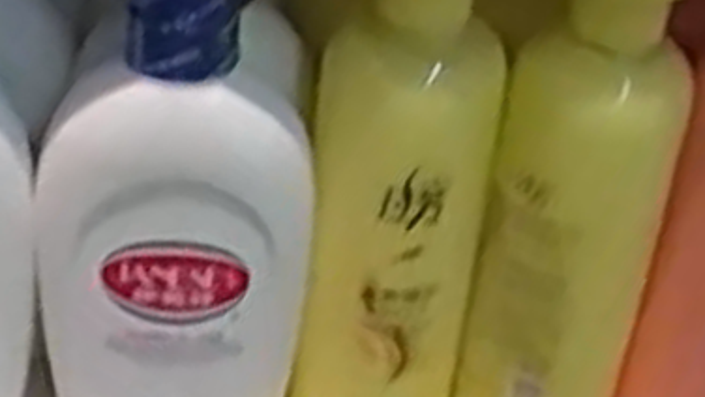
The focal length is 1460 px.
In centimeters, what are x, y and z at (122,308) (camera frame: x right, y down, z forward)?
(-7.8, 3.7, 49.9)

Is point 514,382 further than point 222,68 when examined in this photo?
Yes

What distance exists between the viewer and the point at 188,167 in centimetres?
46.7

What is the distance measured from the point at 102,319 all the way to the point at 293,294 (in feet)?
0.216

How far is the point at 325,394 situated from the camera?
0.531 metres

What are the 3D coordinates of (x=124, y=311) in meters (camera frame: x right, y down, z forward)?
(-0.078, 0.039, 0.499)

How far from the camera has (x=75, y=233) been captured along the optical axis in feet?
1.587

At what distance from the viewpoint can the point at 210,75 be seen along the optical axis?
0.465 metres

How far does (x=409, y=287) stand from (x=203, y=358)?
0.251 feet

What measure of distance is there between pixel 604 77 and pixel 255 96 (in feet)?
0.369

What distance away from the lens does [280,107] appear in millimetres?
476

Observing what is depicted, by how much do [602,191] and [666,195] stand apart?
0.073 ft

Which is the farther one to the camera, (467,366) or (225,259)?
(467,366)

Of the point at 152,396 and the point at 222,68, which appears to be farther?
the point at 152,396

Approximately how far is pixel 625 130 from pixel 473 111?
51mm

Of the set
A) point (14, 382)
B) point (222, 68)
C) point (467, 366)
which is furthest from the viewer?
point (467, 366)

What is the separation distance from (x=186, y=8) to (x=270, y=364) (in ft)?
0.466

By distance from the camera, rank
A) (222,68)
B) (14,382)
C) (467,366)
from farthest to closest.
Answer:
(467,366)
(14,382)
(222,68)

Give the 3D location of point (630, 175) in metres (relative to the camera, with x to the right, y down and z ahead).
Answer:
(0.094, -0.008, 0.495)

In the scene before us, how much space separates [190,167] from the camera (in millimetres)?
467

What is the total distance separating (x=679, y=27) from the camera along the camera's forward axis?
0.514 metres

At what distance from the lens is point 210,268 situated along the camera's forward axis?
49.0cm

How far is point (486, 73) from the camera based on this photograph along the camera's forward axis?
0.486 meters
